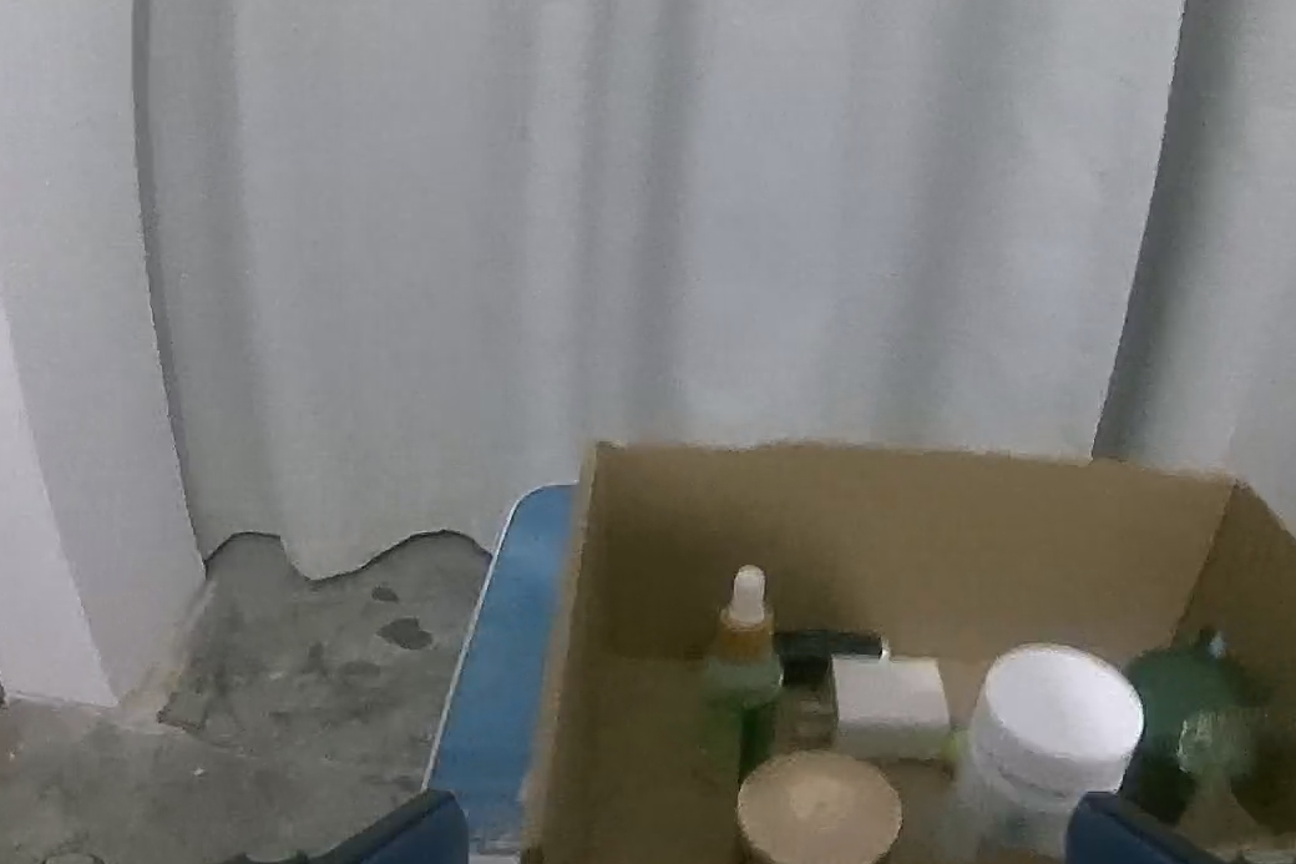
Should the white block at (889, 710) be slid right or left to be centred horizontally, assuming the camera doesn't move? left
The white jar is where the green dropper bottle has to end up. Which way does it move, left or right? right
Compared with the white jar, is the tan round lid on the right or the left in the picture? left
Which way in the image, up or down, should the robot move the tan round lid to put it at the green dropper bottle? up
